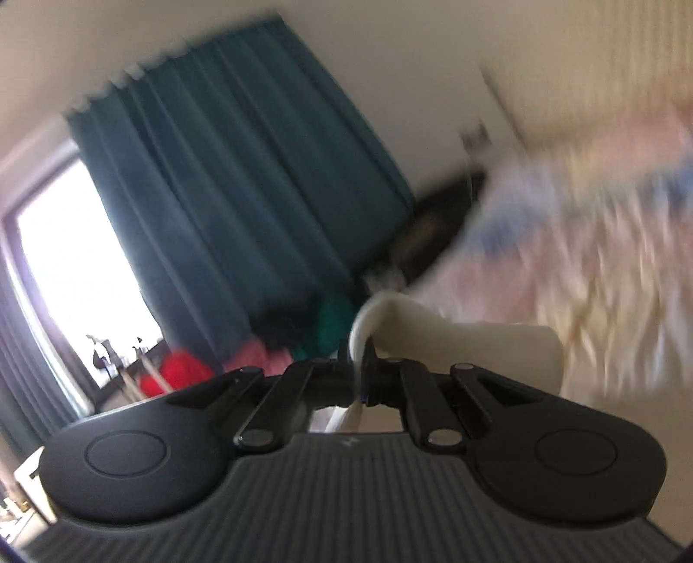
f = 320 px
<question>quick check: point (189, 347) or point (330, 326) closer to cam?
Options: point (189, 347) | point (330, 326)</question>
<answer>point (330, 326)</answer>
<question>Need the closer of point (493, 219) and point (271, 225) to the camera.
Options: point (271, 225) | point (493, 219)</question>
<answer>point (493, 219)</answer>
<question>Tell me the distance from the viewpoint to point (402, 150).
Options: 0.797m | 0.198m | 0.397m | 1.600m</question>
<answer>1.600m</answer>
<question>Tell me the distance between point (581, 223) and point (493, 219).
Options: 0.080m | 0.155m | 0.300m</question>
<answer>0.300m</answer>
